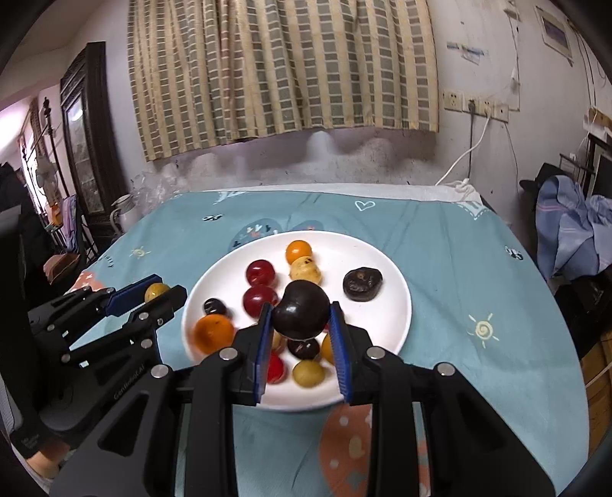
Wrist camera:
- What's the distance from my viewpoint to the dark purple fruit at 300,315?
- 0.107 meters.
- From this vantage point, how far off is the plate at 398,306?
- Around 0.232 meters.
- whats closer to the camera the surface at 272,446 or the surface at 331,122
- The surface at 272,446 is nearer.
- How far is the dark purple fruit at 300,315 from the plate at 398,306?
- 0.165 meters
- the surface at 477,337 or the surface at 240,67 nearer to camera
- It looks like the surface at 477,337 is nearer.
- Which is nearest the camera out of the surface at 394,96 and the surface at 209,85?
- The nearer one is the surface at 394,96.
